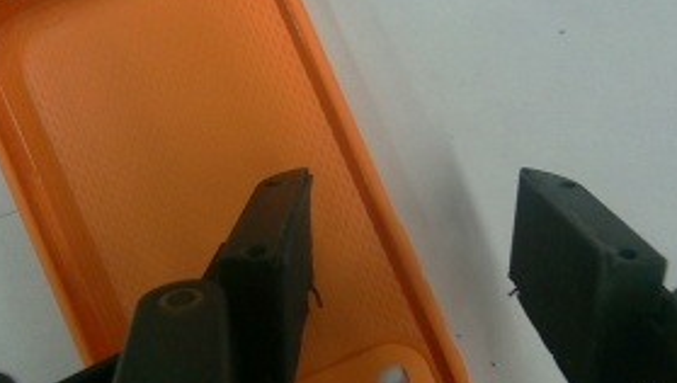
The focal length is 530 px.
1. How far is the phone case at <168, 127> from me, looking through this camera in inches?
5.0 inches
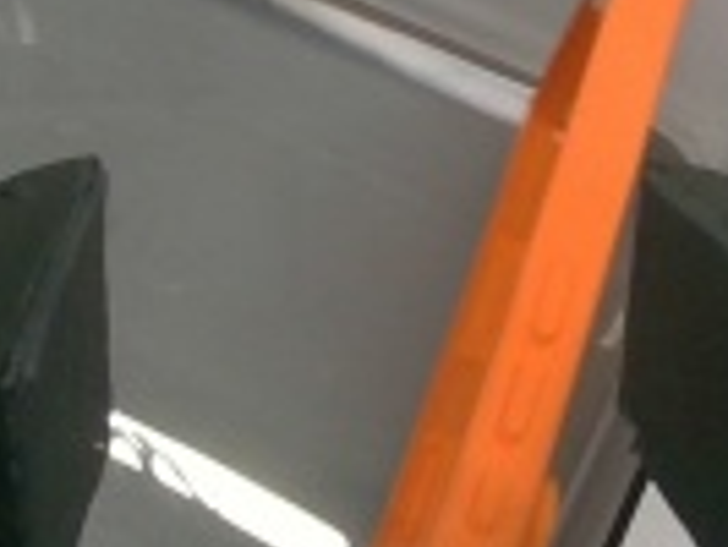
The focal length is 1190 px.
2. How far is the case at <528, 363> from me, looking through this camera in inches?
6.1 inches
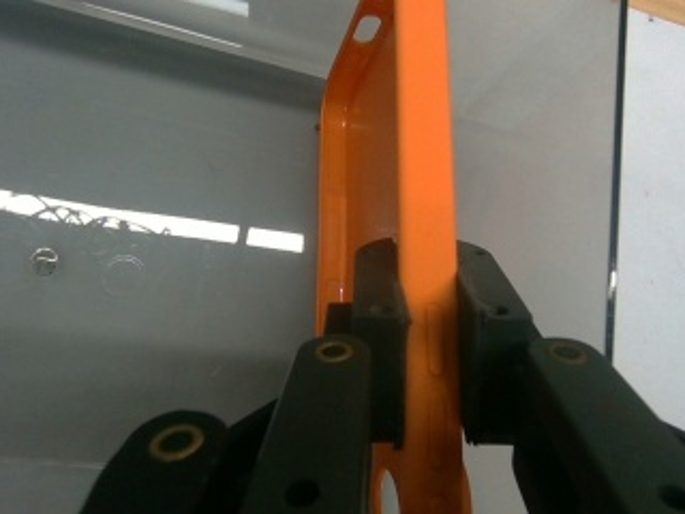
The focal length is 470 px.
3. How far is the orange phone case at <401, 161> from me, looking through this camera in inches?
3.7 inches
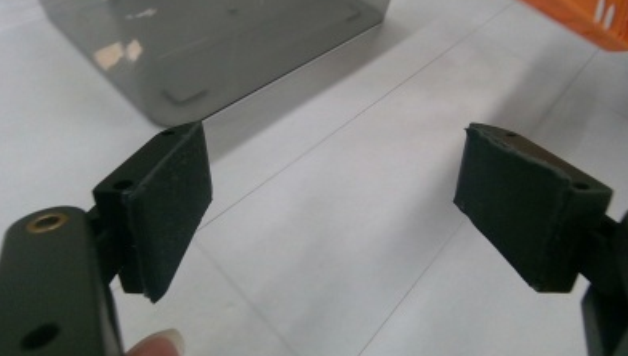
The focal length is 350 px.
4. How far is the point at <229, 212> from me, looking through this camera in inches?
7.0 inches
